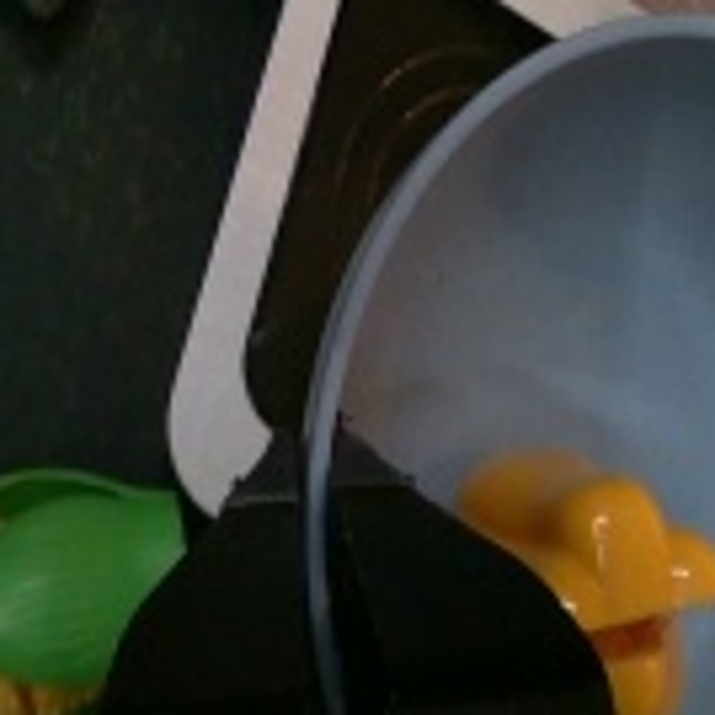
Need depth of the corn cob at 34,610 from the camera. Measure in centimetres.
17.2 cm
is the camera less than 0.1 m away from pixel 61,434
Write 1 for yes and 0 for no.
0
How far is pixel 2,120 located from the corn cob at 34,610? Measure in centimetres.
11.7 cm
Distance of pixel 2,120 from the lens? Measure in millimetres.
236 mm
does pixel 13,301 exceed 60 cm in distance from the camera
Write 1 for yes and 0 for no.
0
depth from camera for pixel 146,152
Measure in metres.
0.249 m
